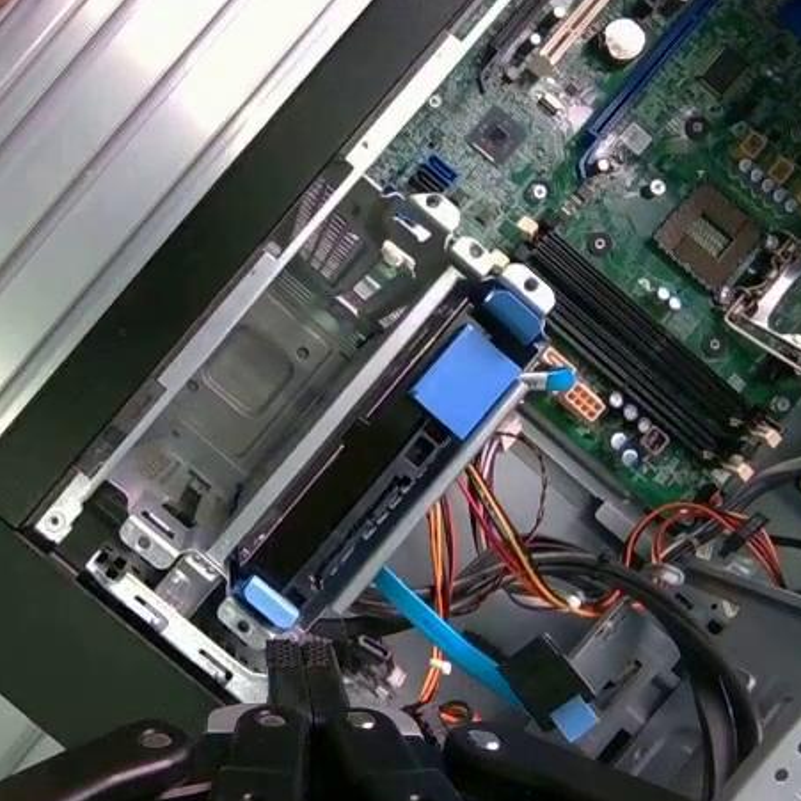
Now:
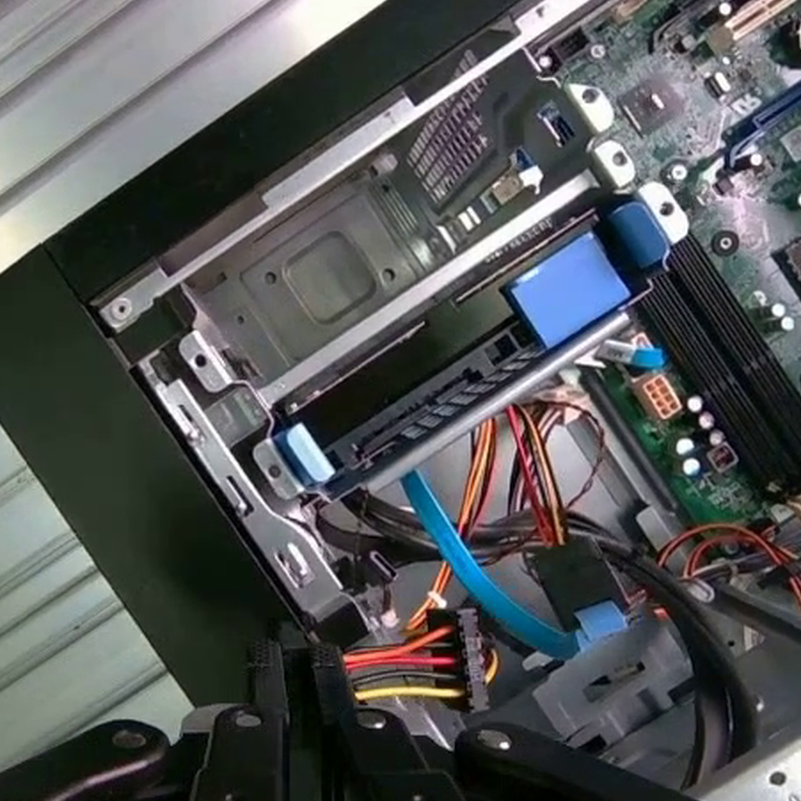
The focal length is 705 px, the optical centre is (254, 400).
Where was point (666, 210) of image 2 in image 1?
[531, 286]
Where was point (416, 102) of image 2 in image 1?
[279, 251]
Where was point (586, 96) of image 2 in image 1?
[430, 203]
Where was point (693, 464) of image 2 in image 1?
[631, 454]
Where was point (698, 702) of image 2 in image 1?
[696, 696]
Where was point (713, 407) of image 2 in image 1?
[632, 398]
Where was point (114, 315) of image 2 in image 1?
[49, 527]
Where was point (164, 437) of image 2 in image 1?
[128, 635]
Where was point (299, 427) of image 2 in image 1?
[254, 579]
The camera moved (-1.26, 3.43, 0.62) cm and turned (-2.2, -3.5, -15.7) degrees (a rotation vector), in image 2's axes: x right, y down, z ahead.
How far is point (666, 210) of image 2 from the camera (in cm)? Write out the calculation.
Match in image 1: (531, 286)
Lens distortion: small
With the camera's turn undone = (531, 286) rotated by (2.2, 3.5, 15.7) degrees = (608, 343)
Parallax in y = 343 - 210 = 133 px
Pixels from centre = 343 - 400 = -57 px
Depth = (focal length * move down - pixels from centre * move ahead) / parallax = (705 * 3.43 - (-57) * 0.62) / 133 = (2418.15 - (-35.34)) / 133 = 2453.49 / 133 = 18.4 cm
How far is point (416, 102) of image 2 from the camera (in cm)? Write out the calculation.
Match in image 1: (279, 251)
Lens distortion: small
With the camera's turn undone = (279, 251) rotated by (2.2, 3.5, 15.7) degrees = (366, 240)
Parallax in y = 240 - 102 = 138 px
Pixels from centre = 240 - 400 = -160 px
Depth = (focal length * move down - pixels from centre * move ahead) / parallax = (705 * 3.43 - (-160) * 0.62) / 138 = (2418.15 - (-99.2)) / 138 = 2517.35 / 138 = 18.2 cm
